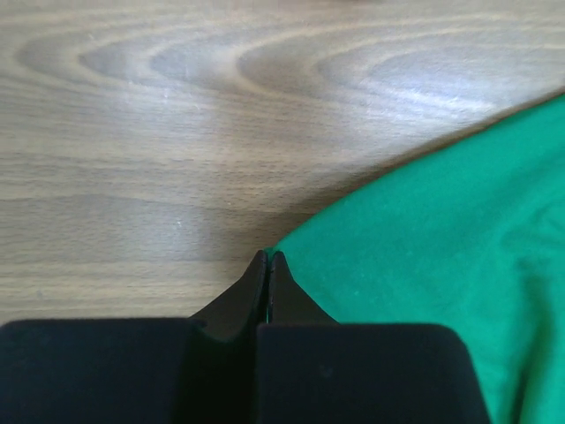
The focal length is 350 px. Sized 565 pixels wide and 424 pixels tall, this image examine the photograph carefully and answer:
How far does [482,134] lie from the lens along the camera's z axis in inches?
6.30

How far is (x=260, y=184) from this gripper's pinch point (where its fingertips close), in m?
0.036

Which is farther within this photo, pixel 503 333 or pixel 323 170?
pixel 503 333

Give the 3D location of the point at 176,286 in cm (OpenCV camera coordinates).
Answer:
(-5.4, 3.5, 17.2)

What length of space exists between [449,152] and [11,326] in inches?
6.63

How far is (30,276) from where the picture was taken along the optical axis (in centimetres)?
16.3

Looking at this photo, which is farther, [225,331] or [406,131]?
[406,131]

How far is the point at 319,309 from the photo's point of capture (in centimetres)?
8.4

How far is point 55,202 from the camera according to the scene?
15.4cm

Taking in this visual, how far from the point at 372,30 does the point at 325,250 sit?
0.328 feet

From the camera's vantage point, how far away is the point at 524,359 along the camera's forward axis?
19.9cm

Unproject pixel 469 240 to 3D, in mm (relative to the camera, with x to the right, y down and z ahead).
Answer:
(93, 12, 174)

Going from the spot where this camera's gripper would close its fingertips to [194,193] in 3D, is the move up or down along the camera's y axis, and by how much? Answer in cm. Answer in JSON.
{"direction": "up", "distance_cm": 2.9}

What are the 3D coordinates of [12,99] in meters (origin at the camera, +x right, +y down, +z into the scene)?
(-0.111, -0.048, 0.140)

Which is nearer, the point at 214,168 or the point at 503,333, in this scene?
the point at 214,168

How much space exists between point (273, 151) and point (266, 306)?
8.2 cm

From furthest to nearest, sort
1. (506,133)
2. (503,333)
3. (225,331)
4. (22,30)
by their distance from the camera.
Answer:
(503,333)
(506,133)
(22,30)
(225,331)

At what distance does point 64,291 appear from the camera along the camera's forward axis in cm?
16.7

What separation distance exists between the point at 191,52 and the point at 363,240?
0.375 ft

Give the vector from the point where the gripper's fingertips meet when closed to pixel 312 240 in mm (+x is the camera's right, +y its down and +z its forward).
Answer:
(20, -7, 18)

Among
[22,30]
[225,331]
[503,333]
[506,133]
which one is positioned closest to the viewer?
[225,331]

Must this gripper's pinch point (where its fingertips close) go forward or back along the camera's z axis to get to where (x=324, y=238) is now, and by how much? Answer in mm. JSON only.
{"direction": "forward", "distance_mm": 19}

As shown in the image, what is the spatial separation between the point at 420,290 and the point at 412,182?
59mm

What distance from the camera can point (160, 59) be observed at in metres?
0.141

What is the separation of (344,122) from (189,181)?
0.075m

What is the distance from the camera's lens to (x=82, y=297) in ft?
0.554

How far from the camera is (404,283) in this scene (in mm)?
179
